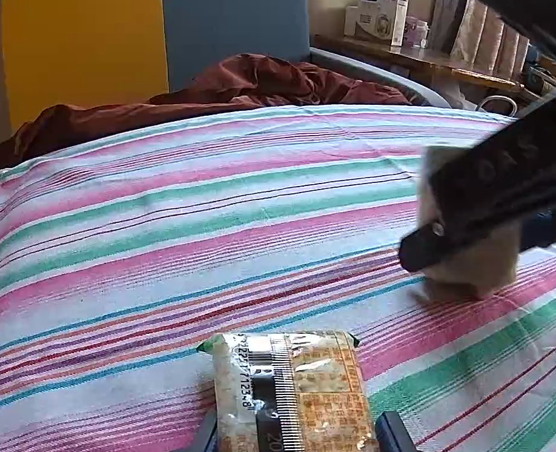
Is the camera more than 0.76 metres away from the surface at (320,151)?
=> Nope.
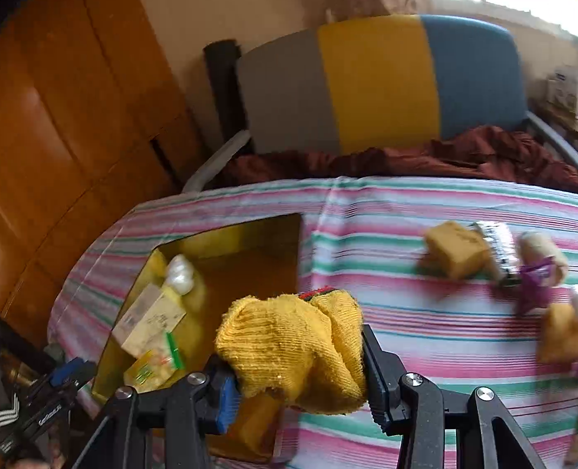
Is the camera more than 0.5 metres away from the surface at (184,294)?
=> Nope.
